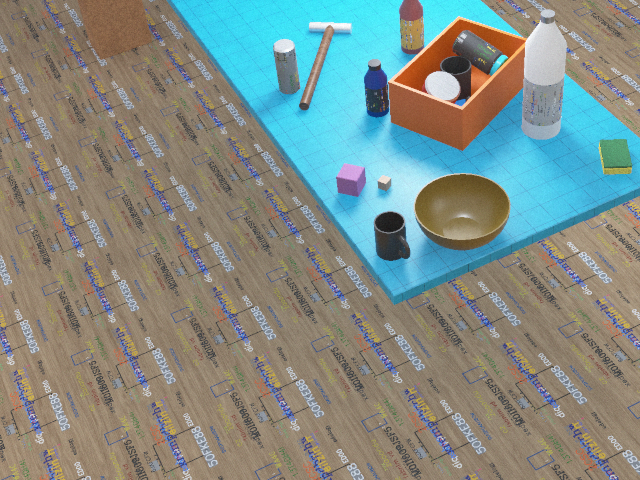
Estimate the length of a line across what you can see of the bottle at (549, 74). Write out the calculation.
Physical span ≈ 8.7 cm
Edge pixels: (524, 73), (564, 75)
Span in the image = √((564 − 524)² + (75 − 73)²) = 40 px
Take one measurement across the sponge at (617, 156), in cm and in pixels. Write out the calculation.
Physical span ≈ 6.3 cm
Edge pixels: (600, 157), (629, 156)
Span in the image = √((629 − 600)² + (157 − 156)²) = 29 px
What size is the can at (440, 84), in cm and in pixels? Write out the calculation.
Physical span ≈ 8.0 cm
Edge pixels: (426, 79), (459, 91)
Span in the image = √((459 − 426)² + (91 − 79)²) = 35 px
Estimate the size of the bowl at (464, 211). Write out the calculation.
Physical span ≈ 19.7 cm
Edge pixels: (414, 211), (509, 211)
Span in the image = 509 − 414 = 95 px
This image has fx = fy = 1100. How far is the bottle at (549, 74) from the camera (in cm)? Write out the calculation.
Distance from the camera = focal length × physical span ÷ span in the image = 1100 × 8.7 ÷ 40 = 239.2 cm
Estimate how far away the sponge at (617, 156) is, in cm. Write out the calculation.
Distance from the camera = focal length × physical span ÷ span in the image = 1100 × 6.3 ÷ 29 = 239.0 cm
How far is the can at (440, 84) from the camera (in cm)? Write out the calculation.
Distance from the camera = focal length × physical span ÷ span in the image = 1100 × 8.0 ÷ 35 = 251.4 cm
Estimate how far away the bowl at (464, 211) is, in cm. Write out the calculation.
Distance from the camera = focal length × physical span ÷ span in the image = 1100 × 19.7 ÷ 95 = 228.1 cm
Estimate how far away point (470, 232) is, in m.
2.31
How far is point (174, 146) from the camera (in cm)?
403.1
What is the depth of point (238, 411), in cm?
316.2
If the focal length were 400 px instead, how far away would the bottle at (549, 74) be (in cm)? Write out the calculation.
Distance from the camera = focal length × physical span ÷ span in the image = 400 × 8.7 ÷ 40 = 87.0 cm
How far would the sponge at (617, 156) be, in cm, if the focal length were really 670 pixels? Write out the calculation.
Distance from the camera = focal length × physical span ÷ span in the image = 670 × 6.3 ÷ 29 = 145.6 cm
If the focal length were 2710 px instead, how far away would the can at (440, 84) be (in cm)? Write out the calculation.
Distance from the camera = focal length × physical span ÷ span in the image = 2710 × 8.0 ÷ 35 = 619.4 cm
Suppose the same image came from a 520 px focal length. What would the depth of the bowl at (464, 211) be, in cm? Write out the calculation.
Distance from the camera = focal length × physical span ÷ span in the image = 520 × 19.7 ÷ 95 = 107.8 cm
